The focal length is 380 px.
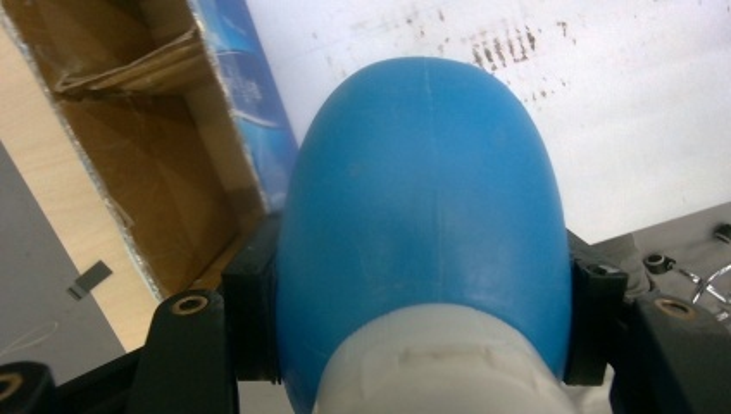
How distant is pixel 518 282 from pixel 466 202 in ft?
0.057

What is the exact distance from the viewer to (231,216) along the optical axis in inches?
15.82

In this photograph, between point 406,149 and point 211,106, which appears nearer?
point 406,149

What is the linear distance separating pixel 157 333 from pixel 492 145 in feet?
0.228

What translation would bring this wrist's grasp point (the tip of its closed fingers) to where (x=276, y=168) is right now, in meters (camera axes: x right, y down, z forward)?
(-0.077, -0.037, 0.167)

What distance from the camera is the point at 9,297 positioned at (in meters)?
1.123

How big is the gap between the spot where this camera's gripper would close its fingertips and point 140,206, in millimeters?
230

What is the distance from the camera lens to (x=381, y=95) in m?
0.079

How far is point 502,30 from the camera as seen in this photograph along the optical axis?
0.374m

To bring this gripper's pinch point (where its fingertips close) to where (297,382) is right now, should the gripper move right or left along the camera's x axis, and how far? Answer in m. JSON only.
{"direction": "left", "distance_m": 0.023}

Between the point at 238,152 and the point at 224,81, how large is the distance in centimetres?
17.9

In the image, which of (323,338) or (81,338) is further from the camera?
(81,338)

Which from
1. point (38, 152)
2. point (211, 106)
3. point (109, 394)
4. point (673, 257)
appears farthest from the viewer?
point (673, 257)

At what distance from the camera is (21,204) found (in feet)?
3.463

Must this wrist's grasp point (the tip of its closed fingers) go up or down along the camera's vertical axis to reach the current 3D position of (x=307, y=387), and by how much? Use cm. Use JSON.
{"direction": "down", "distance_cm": 2.6}

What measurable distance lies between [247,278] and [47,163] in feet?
1.562

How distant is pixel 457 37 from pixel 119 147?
12.43 inches

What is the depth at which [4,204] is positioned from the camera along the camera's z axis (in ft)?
3.466

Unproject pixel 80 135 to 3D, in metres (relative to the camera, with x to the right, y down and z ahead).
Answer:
(-0.180, -0.045, 0.234)

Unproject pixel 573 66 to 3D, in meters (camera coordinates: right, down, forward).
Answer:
(0.214, -0.146, 0.384)

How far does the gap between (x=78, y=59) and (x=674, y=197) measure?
578 mm

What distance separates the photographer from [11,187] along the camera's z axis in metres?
1.045

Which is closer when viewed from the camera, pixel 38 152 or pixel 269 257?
pixel 269 257

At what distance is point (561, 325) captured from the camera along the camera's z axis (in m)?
0.074

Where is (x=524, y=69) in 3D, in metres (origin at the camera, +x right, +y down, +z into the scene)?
(0.164, -0.142, 0.384)

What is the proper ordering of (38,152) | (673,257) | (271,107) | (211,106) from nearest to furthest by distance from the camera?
(271,107)
(211,106)
(38,152)
(673,257)

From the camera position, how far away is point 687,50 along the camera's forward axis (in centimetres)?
38.2
